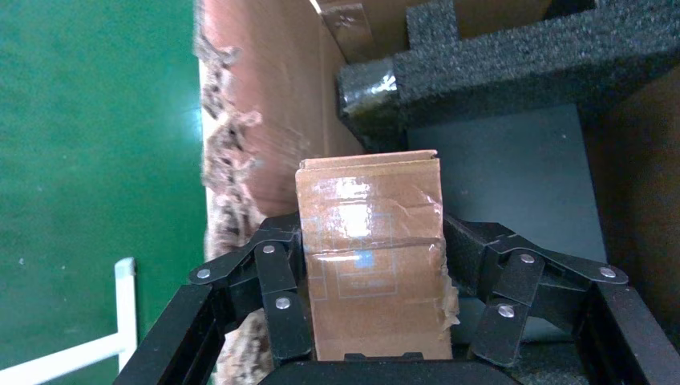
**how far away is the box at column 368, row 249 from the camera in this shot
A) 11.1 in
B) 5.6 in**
B

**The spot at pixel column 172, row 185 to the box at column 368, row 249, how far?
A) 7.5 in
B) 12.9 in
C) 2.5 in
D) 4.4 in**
B

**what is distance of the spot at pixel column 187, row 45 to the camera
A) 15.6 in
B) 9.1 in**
A

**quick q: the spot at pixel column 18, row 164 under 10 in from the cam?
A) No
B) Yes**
A

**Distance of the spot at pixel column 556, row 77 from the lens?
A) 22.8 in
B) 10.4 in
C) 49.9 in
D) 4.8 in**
B

